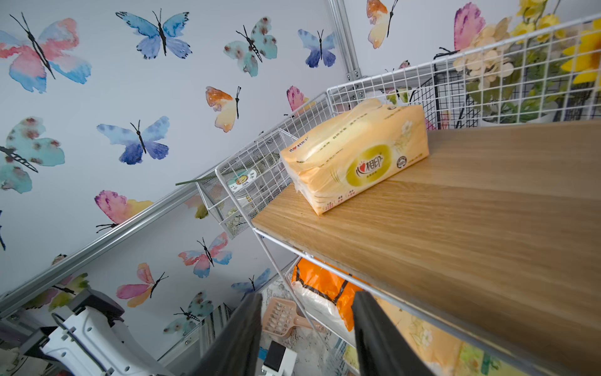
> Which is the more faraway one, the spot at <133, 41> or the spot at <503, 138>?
The spot at <133, 41>.
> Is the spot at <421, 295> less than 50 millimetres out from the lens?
No.
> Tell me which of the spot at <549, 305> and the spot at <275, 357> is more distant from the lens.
The spot at <275, 357>.
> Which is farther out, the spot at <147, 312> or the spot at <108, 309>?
The spot at <147, 312>.
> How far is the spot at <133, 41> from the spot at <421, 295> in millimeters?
651 millimetres.
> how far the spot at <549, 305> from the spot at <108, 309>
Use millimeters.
540 millimetres.
